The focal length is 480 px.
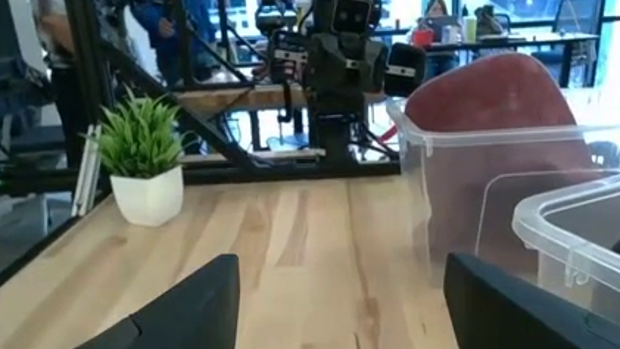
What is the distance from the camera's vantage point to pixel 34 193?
780mm

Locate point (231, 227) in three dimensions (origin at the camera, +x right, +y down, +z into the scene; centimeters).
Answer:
(-9.7, 6.7, 59.3)

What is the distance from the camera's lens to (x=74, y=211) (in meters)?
0.68

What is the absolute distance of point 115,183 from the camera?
1.974 ft

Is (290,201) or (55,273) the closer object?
(55,273)

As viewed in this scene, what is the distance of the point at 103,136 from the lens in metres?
0.60

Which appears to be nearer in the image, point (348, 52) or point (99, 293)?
point (99, 293)

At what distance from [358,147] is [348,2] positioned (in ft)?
0.81

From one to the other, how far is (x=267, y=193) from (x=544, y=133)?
0.41 metres

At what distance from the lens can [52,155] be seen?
839 mm

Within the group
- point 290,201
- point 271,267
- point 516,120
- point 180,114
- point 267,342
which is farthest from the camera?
point 180,114

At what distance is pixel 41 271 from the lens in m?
0.51

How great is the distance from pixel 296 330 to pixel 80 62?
0.52m

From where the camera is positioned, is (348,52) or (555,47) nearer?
(348,52)

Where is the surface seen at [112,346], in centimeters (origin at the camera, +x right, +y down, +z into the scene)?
(-2.7, 2.4, 6.5)

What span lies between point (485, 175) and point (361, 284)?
0.15 metres

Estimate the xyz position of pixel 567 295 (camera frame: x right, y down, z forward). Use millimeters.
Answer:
(110, 52, 201)

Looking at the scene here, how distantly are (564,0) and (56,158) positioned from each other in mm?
3881

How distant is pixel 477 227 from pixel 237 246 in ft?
0.86

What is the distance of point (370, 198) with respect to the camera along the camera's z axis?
0.66 metres

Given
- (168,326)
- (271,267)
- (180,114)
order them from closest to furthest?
(168,326) < (271,267) < (180,114)

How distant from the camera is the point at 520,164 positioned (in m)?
0.39

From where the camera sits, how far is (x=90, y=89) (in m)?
0.69
